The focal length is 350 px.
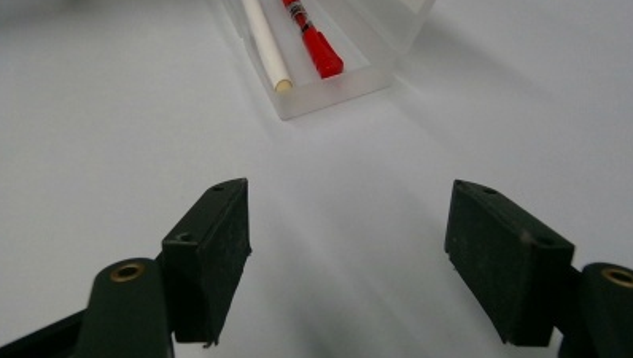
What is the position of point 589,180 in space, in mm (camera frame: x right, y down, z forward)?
(122, 1, 154)

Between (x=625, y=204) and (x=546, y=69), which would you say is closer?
(x=625, y=204)

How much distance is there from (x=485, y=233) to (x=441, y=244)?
6.1 centimetres

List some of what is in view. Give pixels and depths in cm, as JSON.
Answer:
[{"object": "red pen", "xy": [310, 34], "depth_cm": 21.8}, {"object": "white stick", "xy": [264, 40], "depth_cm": 21.2}]

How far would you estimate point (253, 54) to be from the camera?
0.217m

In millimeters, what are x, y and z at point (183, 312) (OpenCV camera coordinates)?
(-27, 27, 69)

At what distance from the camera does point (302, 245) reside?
143mm

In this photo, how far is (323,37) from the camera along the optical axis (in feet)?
0.714

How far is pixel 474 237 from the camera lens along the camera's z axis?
0.282ft

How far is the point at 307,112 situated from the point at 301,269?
8.9cm

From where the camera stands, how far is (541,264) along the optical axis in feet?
0.217

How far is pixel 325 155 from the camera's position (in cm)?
17.1

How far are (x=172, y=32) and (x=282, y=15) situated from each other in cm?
8.0

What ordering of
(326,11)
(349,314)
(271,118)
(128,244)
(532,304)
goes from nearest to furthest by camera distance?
1. (532,304)
2. (349,314)
3. (128,244)
4. (271,118)
5. (326,11)

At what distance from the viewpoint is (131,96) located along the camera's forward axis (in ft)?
0.680

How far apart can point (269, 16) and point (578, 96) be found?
20.0cm

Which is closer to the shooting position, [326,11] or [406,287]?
[406,287]

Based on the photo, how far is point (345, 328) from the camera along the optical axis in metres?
0.124
